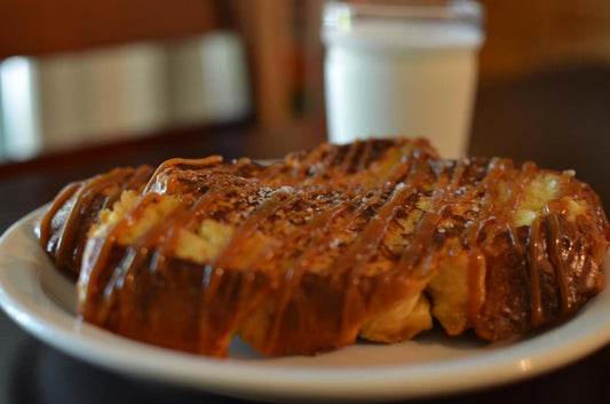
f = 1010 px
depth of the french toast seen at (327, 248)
Close to 14.1in.
